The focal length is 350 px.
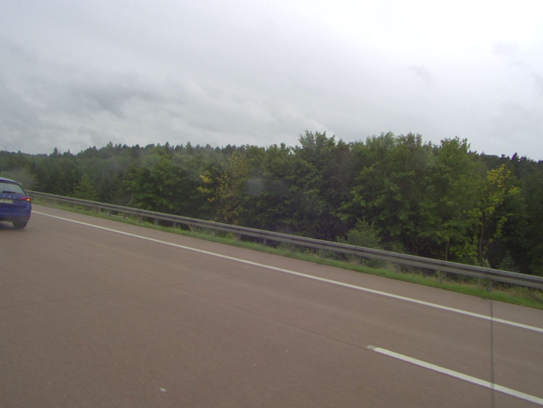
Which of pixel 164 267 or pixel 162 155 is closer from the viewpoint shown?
pixel 164 267

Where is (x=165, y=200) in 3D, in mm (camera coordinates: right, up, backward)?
(-16346, 494, -54072)

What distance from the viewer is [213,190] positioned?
169ft

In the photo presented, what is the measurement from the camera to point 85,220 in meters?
16.6

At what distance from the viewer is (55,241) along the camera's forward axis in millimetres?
9362

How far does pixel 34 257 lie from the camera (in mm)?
7065

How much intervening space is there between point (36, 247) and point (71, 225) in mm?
6138

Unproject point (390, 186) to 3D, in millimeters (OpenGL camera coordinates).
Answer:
(12180, 1720, -35458)

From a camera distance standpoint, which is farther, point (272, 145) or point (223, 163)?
point (223, 163)

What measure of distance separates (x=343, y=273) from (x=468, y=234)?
36679mm

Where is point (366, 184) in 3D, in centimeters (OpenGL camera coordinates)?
(1100, 219, -3996)

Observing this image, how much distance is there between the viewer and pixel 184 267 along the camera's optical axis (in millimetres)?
8077

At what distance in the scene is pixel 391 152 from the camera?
125 feet

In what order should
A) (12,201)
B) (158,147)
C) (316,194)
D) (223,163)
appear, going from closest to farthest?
(12,201) < (316,194) < (223,163) < (158,147)

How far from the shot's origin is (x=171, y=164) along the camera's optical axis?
5765 cm

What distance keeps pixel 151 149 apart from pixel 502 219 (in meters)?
53.8

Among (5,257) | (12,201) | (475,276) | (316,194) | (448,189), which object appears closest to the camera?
(5,257)

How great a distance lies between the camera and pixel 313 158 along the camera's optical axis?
47.7 meters

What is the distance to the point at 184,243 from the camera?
12.8m

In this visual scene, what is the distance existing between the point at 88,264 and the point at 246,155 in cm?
4476

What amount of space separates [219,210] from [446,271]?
44385 millimetres

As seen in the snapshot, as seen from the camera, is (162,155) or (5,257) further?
(162,155)

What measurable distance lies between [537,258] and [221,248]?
120ft
